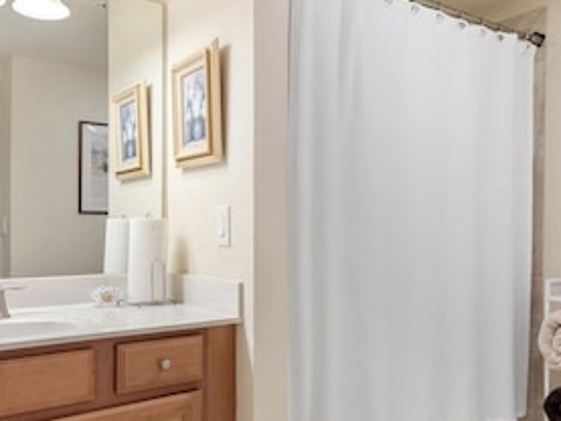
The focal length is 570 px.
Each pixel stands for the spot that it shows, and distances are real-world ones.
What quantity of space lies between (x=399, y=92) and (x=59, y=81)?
4.03 ft

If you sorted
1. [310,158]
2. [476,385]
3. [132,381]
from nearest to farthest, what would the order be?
1. [132,381]
2. [310,158]
3. [476,385]

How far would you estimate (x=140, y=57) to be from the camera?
2131mm

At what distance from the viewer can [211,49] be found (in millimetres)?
1846

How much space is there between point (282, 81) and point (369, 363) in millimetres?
1020

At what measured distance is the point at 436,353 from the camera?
2219 mm

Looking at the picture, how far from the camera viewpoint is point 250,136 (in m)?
1.70

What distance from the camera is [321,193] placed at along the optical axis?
75.8 inches

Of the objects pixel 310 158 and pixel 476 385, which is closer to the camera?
pixel 310 158

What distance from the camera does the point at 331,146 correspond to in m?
1.95

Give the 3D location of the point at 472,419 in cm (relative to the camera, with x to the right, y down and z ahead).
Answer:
(80, 87, 233)

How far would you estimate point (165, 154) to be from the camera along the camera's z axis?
211 centimetres

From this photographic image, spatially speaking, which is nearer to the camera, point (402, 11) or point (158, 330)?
point (158, 330)

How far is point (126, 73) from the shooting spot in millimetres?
2129

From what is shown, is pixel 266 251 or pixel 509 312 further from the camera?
pixel 509 312

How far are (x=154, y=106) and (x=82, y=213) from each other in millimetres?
478

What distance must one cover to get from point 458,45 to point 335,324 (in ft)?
4.08

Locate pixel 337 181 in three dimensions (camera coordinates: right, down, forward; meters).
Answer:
(0.19, -0.10, 1.95)

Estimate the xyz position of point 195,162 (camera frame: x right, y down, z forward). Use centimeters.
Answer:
(-28, -16, 192)

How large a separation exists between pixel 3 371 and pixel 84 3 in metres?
1.32

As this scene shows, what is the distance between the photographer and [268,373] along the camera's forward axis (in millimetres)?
1701

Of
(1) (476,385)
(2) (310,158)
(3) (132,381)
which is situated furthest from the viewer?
(1) (476,385)
